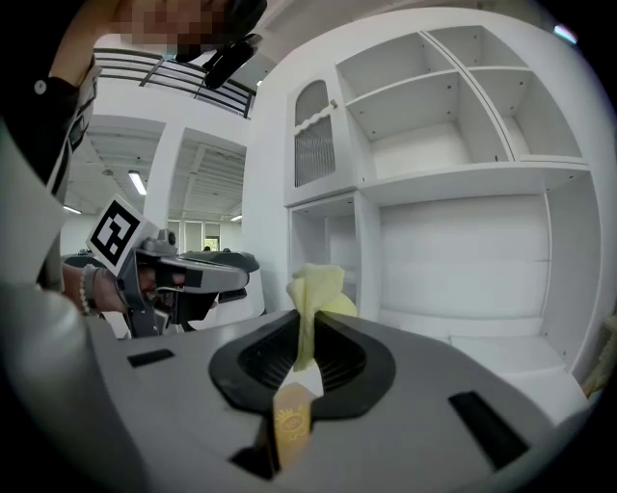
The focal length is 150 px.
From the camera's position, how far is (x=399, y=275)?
508 mm

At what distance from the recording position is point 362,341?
60 mm

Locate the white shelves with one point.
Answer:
(463, 145)

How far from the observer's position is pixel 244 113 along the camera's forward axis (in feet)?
5.244

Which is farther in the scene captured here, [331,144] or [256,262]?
[256,262]

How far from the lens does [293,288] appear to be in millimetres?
108

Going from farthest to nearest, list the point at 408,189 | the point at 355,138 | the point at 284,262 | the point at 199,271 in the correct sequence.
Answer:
1. the point at 284,262
2. the point at 355,138
3. the point at 408,189
4. the point at 199,271

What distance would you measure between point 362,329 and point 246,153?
2.041m

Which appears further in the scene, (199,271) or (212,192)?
(212,192)

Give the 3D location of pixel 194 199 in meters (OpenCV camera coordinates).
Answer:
(-3.383, -1.262, 3.576)

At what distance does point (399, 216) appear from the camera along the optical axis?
1.683 ft

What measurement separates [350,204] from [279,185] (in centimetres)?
72.7

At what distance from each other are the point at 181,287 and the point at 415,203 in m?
0.671

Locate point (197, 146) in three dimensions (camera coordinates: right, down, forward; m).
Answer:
(-1.585, -1.365, 1.547)

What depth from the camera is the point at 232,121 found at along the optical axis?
136.3 cm

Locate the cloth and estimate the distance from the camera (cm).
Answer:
(313,290), 10.6 cm

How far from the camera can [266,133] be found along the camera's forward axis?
3.962 ft

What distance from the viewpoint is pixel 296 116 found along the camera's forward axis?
0.522 metres

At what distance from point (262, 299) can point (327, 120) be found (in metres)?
0.996
